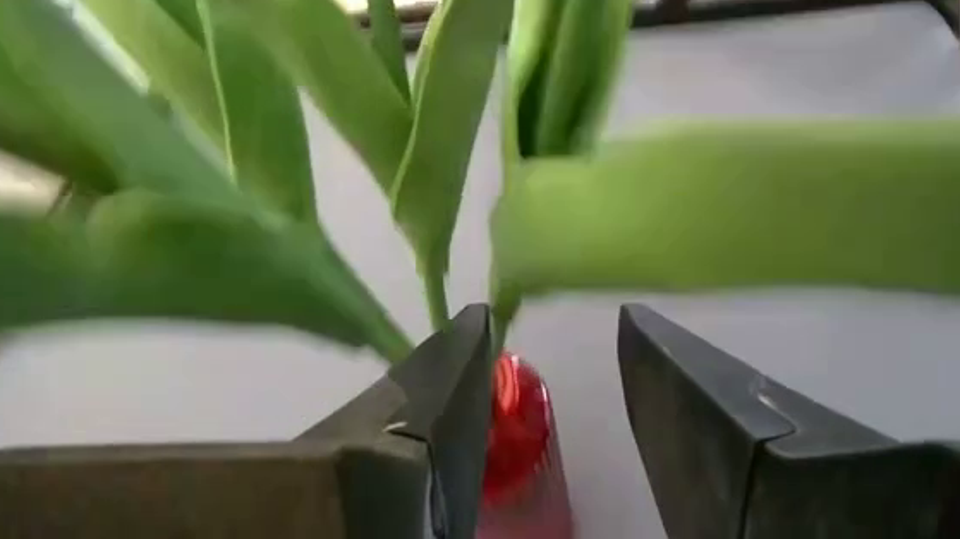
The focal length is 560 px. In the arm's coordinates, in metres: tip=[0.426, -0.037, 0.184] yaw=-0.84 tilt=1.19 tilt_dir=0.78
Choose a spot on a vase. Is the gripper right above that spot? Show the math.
Vase: at (516, 423)
Spot straight below the gripper: (555, 332)
Offset right in the picture ≈ -0.015 m
Offset up in the picture ≈ 0.019 m (as if seen from straight overhead; perspective puts the point's pixel below the landing spot)
Picture right, in the arm's axes = (cos(yaw), sin(yaw)) = (cos(-0.84), sin(-0.84)) = (0.667, -0.745)
Picture up, in the arm's axes = (-sin(yaw), cos(yaw)) = (0.745, 0.667)
Move = offset right × picture right + offset up × picture up = -0.015 × (0.667, -0.745) + 0.019 × (0.745, 0.667) = (0.004, 0.024) m
Goal = tip + move = (0.426, -0.037) + (0.004, 0.024) = (0.430, -0.013) m
Length of the move = √(0.004² + 0.024²) = 0.024 m
Lined up (within 0.02 m)? 0.024 ≥ 0.02, so no
